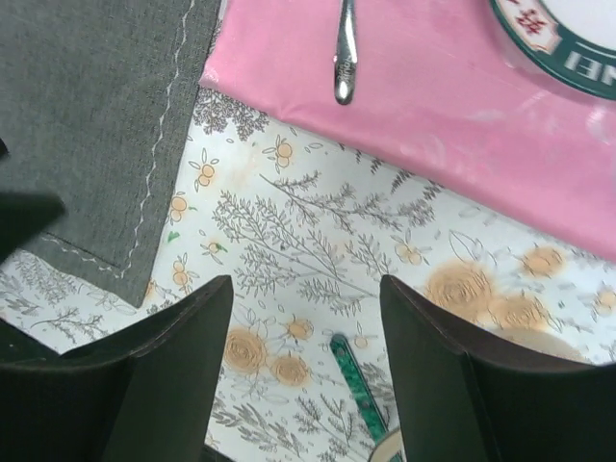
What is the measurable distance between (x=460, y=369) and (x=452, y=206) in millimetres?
187

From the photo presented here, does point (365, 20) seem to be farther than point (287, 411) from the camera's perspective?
No

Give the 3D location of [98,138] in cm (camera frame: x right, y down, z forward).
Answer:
(-16.4, -7.6, 29.3)

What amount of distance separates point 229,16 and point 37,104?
183 mm

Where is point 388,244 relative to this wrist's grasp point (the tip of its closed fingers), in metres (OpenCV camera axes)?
(0.056, -0.012, 0.110)

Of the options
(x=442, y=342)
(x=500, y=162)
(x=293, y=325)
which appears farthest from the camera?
(x=293, y=325)

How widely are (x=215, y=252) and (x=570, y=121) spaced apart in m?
0.25

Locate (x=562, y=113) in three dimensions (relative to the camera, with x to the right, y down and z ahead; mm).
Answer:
(145, -70, 213)

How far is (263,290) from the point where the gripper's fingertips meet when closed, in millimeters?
146

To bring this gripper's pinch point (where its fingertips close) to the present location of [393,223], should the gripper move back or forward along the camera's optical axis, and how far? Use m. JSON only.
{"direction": "forward", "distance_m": 0.106}

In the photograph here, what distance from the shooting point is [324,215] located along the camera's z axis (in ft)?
0.87

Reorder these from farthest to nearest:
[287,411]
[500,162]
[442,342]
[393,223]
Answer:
1. [287,411]
2. [393,223]
3. [500,162]
4. [442,342]

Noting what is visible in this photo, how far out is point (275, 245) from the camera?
27.9 cm

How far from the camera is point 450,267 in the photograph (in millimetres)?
252

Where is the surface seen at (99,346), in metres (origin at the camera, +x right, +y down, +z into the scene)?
(-0.044, 0.024, 0.080)

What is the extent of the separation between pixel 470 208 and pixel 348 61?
0.393 feet

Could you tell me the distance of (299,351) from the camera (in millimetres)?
295

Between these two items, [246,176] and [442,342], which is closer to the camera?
[442,342]

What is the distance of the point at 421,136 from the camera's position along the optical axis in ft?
0.75

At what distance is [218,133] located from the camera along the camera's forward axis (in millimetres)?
269

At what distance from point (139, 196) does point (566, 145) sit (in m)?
0.29

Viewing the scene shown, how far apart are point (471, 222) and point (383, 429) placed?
170mm

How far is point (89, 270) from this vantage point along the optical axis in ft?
1.06

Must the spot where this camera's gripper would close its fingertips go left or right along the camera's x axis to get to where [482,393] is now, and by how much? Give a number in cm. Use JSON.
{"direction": "right", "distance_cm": 3.1}

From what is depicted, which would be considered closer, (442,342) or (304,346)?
(442,342)

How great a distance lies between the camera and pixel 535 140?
217 mm

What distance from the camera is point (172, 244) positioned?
0.30m
